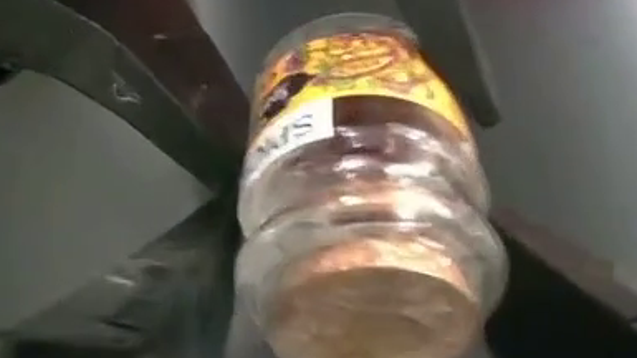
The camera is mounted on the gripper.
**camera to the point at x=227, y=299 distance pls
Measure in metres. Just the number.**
0.095

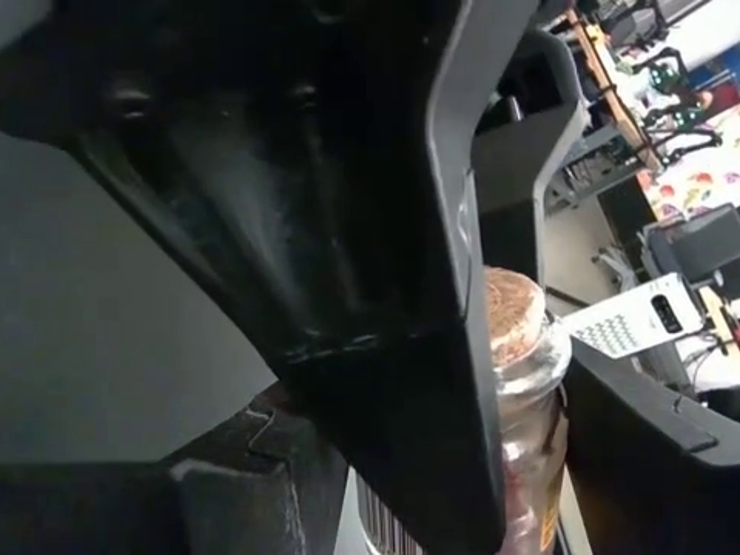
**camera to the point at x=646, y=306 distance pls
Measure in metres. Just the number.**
1.331

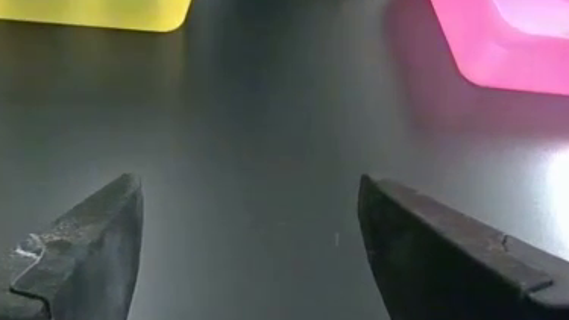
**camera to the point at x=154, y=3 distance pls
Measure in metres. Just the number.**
0.336

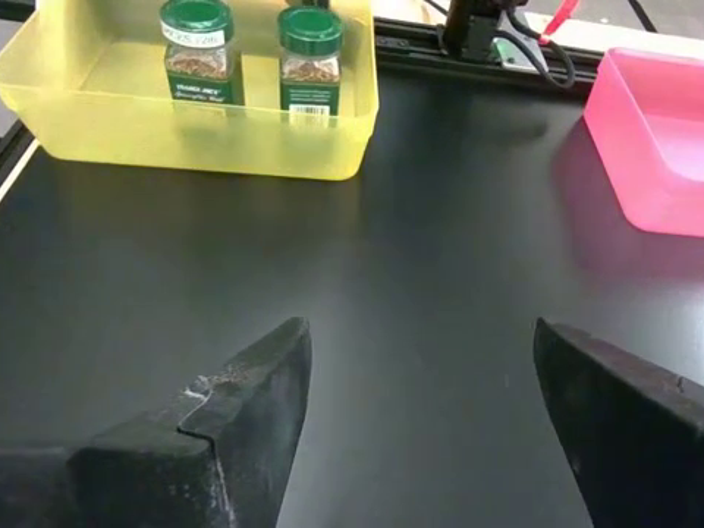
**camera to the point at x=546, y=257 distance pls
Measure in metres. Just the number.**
0.357

